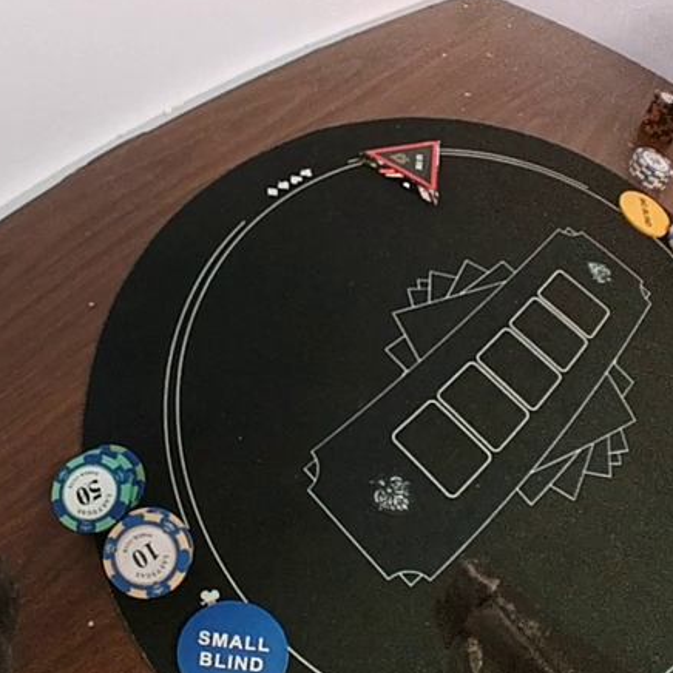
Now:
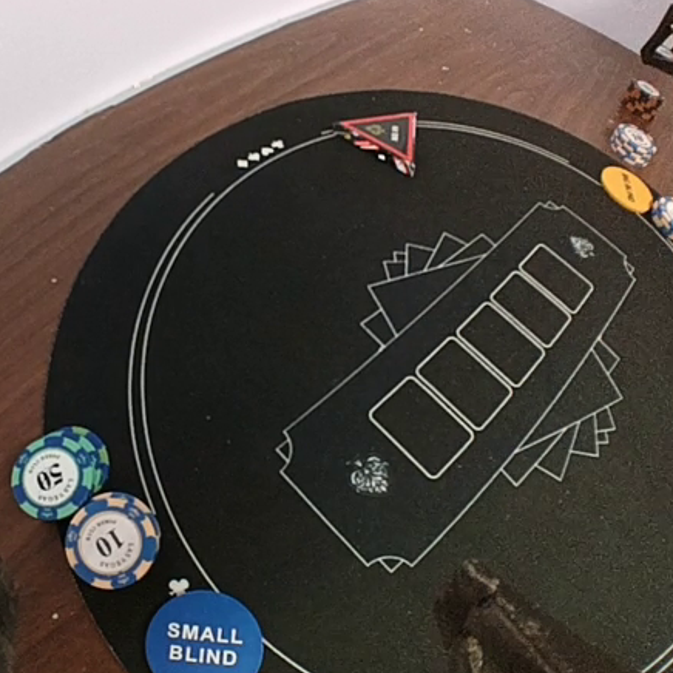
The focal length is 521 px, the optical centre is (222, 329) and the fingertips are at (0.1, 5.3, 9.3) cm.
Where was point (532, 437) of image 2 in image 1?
[547, 458]
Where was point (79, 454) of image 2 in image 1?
[117, 471]
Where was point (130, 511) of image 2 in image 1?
[165, 525]
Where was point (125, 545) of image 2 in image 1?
[161, 557]
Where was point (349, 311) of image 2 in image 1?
[374, 336]
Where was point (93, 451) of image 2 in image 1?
[130, 468]
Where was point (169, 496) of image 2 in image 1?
[202, 511]
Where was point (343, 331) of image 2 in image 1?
[368, 356]
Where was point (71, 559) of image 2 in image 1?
[109, 570]
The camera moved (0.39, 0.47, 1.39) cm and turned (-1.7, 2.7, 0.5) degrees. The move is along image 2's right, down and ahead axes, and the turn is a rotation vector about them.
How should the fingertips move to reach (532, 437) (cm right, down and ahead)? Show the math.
Match in image 1: (547, 458)
Lens distortion: too large to triangulate
Depth ≈ 22.5 cm
Right of the camera ≈ 15.5 cm
Down from the camera ≈ 5.4 cm
From the fingertips = (right, down, depth) - fingertips = (15.5, 5.4, 22.5) - (0.1, 5.3, 9.3) = (15.4, 0.1, 13.2) cm
Between the fingers? no
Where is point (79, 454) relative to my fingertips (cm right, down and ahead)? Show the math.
Match in image 1: (117, 471)
Lens distortion: too large to triangulate
Depth ≈ 22.6 cm
Right of the camera ≈ -6.5 cm
Down from the camera ≈ 5.7 cm
From the fingertips = (right, down, depth) - fingertips = (-6.5, 5.7, 22.6) - (0.1, 5.3, 9.3) = (-6.6, 0.4, 13.3) cm
Between the fingers? no
